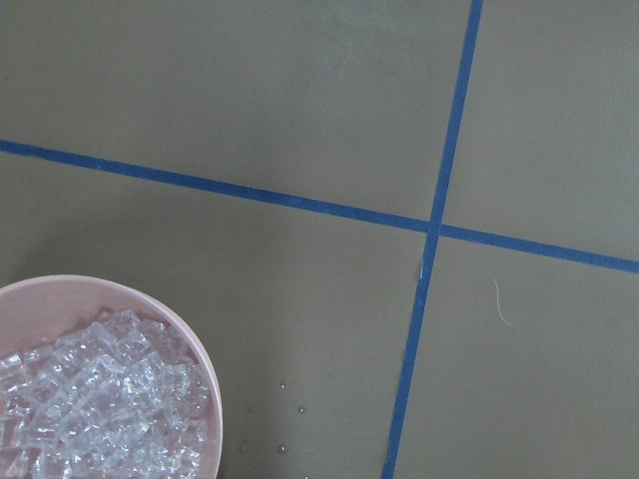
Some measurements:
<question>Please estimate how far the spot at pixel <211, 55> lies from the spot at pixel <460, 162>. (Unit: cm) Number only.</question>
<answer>23.2</answer>
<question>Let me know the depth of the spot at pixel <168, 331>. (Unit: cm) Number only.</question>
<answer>35.4</answer>
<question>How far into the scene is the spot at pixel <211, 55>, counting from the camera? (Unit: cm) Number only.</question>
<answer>39.3</answer>
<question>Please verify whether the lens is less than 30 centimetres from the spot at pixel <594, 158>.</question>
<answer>No</answer>
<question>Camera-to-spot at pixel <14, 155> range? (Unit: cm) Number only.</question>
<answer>38.9</answer>
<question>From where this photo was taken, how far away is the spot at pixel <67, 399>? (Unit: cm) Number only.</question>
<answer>33.7</answer>
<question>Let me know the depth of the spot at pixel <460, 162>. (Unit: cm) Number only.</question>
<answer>39.6</answer>
